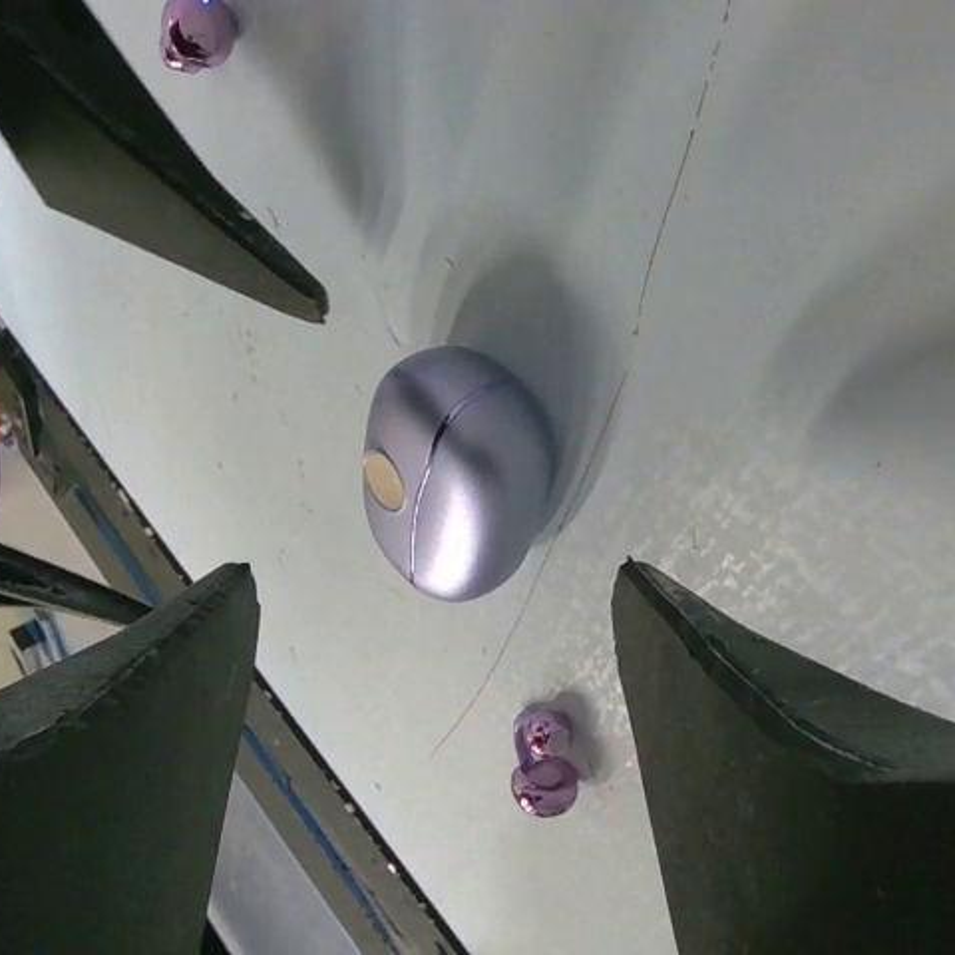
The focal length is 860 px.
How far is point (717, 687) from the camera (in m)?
0.094
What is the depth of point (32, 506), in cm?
65.7
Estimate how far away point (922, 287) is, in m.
0.120
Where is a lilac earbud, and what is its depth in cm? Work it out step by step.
Location: (546, 776)
Opposite edges: (545, 709), (545, 816)
Apparent size = 816 - 709 = 107 px
True size ≈ 2.9 cm
Distance = focal length × true size / apparent size = 860 × 2.9 / 107 = 23.3 cm
